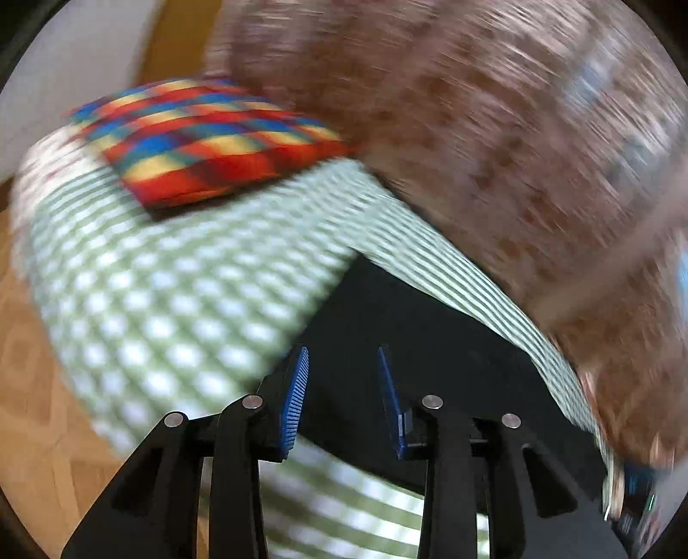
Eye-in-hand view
As seen in the photo, which lies farther from the camera: the surface at [368, 236] or the surface at [492, 375]? Use a full sentence.
Answer: For the surface at [368, 236] versus the surface at [492, 375], the deeper object is the surface at [368, 236].
Range to the surface at [248, 166]? Use a full sentence.
Answer: From the lens, the surface at [248, 166] is about 27.3 centimeters away.
If you measured from the camera, would the surface at [532, 303] or the surface at [194, 112] be closer? Use a full sentence.
Answer: Of the two, the surface at [532, 303] and the surface at [194, 112], the one nearest the camera is the surface at [194, 112].
Looking at this photo, what's the depth of the surface at [445, 373]? Use a full sentence.
Answer: Along the camera's viewing axis, the surface at [445, 373] is 26.1 centimeters out.
How far is the surface at [248, 166] from the surface at [368, 236]? Use a full sentence.
Answer: distance from the surface at [248, 166] to the surface at [368, 236] is roughly 20.0 centimeters
How far back from the lens is the surface at [454, 344]? Use a full sentence.
Answer: In camera coordinates, the surface at [454, 344] has a depth of 29.6 centimeters.
Find the real distance, not the image one, between the surface at [194, 112] and the surface at [445, 373]. Use a full sentence.
Answer: The Euclidean distance from the surface at [194, 112] to the surface at [445, 373] measures 48.6 centimeters.
